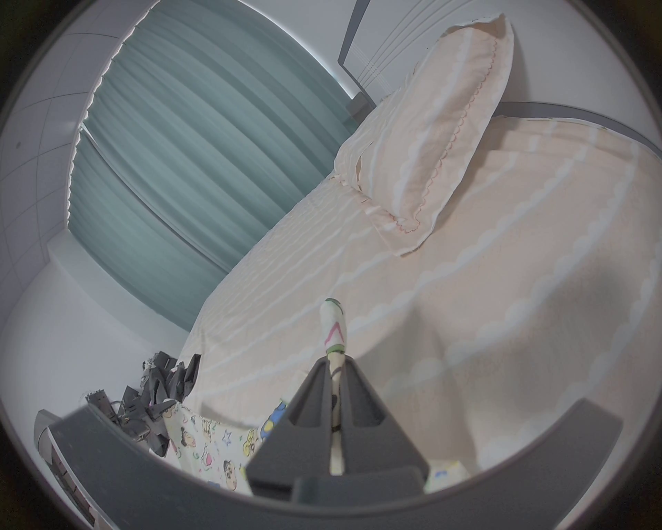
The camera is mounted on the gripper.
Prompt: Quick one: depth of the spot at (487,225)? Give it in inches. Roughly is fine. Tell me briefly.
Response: Looking through the camera, the spot at (487,225) is about 6 inches away.

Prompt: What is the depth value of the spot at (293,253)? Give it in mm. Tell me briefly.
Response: Looking through the camera, the spot at (293,253) is about 489 millimetres away.

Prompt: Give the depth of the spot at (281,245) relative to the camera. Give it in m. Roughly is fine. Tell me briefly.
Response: From the viewpoint of this photo, the spot at (281,245) is 0.66 metres away.

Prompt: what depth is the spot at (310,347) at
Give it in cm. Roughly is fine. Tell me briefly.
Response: The z-distance from the camera to the spot at (310,347) is 22 centimetres.

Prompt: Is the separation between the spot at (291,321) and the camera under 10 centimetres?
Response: No

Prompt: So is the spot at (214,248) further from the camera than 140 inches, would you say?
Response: No

